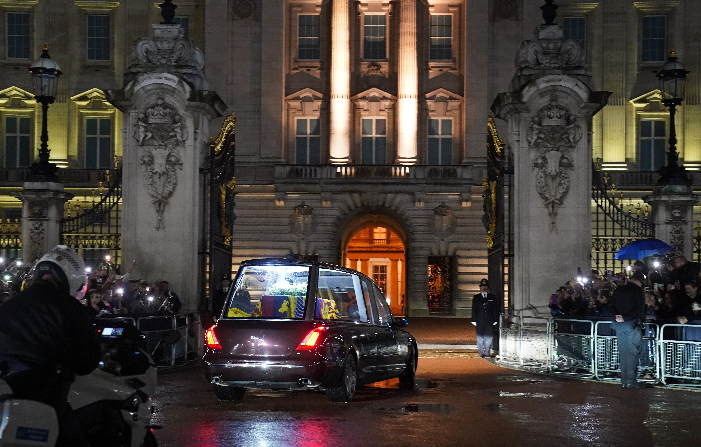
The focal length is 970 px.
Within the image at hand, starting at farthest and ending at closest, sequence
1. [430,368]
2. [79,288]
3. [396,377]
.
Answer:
1. [430,368]
2. [396,377]
3. [79,288]

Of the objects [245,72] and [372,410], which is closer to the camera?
[372,410]

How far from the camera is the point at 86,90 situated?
154ft

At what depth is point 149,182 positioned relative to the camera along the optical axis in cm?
1759

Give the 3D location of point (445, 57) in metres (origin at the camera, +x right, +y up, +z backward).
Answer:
(4.51, 7.90, -46.22)

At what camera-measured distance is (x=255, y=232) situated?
43406 millimetres

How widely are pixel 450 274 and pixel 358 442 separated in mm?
33988

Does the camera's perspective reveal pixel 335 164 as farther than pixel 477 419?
Yes

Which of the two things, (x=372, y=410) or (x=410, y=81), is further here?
(x=410, y=81)

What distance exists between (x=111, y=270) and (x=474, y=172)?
27.0m

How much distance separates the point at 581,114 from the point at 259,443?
35.5ft

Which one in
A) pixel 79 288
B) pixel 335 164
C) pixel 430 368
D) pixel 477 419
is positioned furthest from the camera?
pixel 335 164

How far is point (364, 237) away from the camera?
49469 millimetres

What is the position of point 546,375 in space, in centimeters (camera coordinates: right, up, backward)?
(321, -249, -1587)

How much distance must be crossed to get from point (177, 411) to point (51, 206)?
378 inches

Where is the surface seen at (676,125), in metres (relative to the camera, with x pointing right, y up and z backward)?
(15.32, 4.59, -45.69)

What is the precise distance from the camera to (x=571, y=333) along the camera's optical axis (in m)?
16.0

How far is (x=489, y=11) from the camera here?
4572cm

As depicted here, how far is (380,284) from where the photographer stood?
158 ft

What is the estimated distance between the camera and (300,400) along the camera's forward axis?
39.8ft

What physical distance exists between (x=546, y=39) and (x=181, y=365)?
878 centimetres

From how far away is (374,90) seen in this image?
151ft

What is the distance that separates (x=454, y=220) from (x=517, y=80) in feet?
83.4
